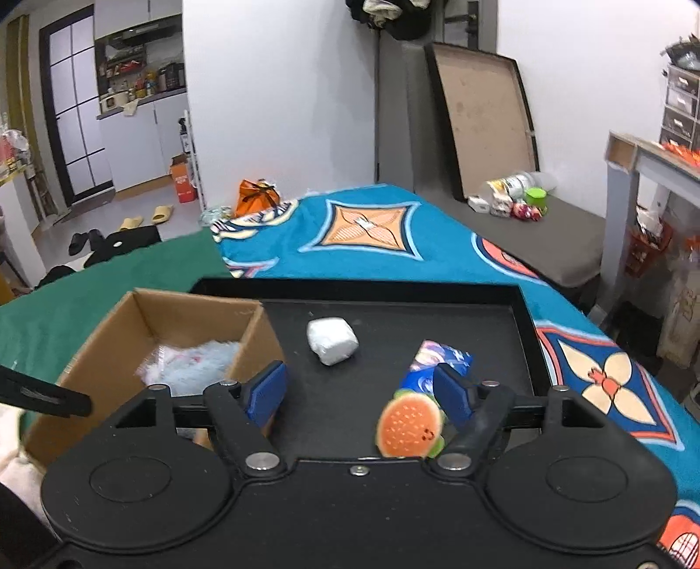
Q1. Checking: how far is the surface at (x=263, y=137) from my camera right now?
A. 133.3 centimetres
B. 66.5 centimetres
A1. A. 133.3 centimetres

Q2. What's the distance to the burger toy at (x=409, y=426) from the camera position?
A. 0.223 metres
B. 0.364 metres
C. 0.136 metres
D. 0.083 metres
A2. A. 0.223 metres

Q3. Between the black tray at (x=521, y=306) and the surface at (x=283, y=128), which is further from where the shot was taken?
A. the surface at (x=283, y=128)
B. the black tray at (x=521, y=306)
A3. A. the surface at (x=283, y=128)

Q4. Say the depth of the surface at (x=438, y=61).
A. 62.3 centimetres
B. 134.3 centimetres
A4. A. 62.3 centimetres

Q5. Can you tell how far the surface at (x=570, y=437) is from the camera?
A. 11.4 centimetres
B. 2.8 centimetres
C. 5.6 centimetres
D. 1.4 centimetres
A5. C. 5.6 centimetres

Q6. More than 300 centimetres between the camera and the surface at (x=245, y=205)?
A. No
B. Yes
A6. A. No

